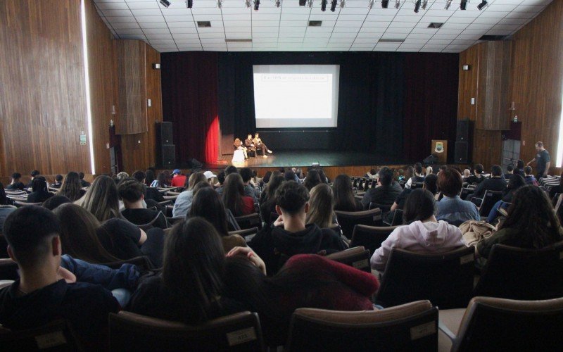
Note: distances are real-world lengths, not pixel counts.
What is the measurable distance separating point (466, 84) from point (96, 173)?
11.3m

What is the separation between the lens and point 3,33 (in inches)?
325

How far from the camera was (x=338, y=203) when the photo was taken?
4469 millimetres

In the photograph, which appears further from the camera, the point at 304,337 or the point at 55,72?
the point at 55,72

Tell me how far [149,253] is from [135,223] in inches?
37.4

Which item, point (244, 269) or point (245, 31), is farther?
point (245, 31)

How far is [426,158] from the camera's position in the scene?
15203 millimetres

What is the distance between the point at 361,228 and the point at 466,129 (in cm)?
1263

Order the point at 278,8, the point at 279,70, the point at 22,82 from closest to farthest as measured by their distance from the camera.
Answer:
the point at 22,82 < the point at 278,8 < the point at 279,70

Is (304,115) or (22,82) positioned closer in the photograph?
(22,82)

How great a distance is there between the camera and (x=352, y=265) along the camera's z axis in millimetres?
2184

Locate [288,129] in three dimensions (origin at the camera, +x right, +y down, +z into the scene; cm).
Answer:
(27, -170, 1708)

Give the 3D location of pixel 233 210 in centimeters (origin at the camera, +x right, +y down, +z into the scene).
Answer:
(-46, 32, 443)

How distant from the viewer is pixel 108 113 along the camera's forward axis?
38.6ft

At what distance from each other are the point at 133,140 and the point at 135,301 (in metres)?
12.4

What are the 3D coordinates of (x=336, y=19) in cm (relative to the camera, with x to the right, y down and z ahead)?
(143, -405, 1212)

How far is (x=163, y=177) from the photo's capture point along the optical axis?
8.14 meters

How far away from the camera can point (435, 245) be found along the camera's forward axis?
2.57 m

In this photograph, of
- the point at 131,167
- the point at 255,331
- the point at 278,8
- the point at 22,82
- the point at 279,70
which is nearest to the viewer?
the point at 255,331

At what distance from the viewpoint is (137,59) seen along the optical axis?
502 inches

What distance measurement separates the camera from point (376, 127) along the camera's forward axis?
16.9m

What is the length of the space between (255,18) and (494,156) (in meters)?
8.36

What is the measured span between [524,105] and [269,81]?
779cm
